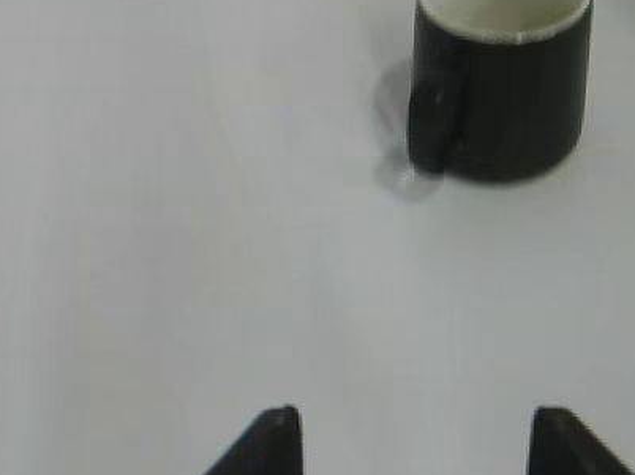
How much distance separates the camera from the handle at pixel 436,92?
34.4 centimeters
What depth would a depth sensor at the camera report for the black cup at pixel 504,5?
39.4 centimeters
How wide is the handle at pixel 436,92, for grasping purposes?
2.3 centimeters
